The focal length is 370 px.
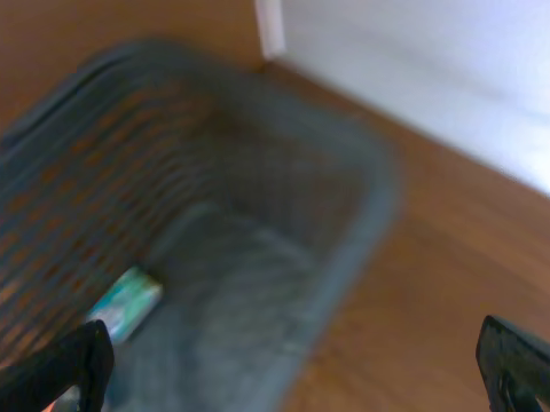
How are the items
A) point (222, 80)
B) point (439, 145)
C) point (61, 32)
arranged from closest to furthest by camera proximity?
point (222, 80), point (61, 32), point (439, 145)

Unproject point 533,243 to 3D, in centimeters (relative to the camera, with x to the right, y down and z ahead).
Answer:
(38.1, 5.5, 52.2)

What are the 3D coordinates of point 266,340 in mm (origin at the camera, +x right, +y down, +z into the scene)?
(-10, 168, 464)

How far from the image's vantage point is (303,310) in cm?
23.1

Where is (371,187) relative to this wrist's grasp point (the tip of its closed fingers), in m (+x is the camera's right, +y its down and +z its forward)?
(0.065, -0.048, 0.172)

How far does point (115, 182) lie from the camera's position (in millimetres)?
417

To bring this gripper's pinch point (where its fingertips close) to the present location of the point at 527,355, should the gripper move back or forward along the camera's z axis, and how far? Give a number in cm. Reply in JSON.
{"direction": "back", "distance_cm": 2.4}

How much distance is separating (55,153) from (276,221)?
254 millimetres

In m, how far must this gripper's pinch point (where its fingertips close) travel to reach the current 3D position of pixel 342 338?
0.424

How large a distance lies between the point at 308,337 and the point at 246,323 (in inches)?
10.59

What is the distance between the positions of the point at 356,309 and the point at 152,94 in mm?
367

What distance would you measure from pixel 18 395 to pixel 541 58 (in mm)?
557

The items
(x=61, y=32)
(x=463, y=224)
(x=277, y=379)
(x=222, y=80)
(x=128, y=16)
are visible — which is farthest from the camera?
(x=463, y=224)

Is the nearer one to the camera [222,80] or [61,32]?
[222,80]

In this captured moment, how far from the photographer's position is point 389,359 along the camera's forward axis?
46.9 cm

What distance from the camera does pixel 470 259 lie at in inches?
20.48

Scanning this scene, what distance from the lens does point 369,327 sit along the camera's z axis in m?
0.489

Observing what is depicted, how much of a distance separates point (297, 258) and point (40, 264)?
0.962 ft

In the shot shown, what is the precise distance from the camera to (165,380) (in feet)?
1.484

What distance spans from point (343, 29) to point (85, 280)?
1.722 ft

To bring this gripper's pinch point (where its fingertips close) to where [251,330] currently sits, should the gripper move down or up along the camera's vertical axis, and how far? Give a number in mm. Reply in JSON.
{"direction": "down", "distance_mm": 123}

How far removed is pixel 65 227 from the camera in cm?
39.0

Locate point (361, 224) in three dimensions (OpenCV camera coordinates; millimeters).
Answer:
(60, 13, 255)

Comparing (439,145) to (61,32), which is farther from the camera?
(439,145)

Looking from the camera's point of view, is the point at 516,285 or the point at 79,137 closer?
the point at 79,137

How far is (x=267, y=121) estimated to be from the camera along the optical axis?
1.098ft

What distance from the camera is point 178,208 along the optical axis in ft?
1.747
